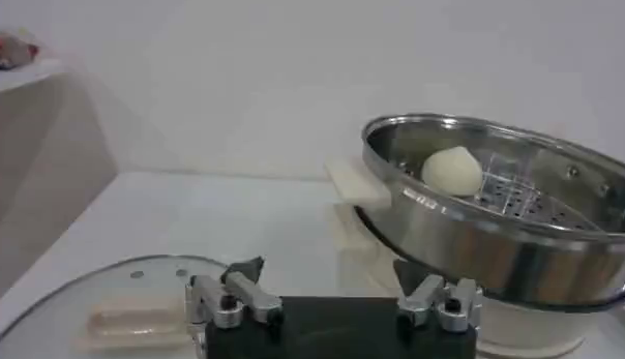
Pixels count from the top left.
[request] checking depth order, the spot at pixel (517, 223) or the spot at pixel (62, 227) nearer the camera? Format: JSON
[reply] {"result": "spot at pixel (517, 223)"}
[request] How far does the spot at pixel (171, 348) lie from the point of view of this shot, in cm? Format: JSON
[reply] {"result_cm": 36.8}
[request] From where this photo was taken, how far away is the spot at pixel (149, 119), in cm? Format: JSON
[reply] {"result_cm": 68.0}
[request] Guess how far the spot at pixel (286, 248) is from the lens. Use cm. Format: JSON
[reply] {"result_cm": 53.9}
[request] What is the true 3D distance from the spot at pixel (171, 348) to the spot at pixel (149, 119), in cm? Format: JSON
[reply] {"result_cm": 46.7}
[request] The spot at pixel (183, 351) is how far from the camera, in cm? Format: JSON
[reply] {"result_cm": 37.1}
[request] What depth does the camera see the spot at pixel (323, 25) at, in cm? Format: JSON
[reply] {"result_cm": 60.8}
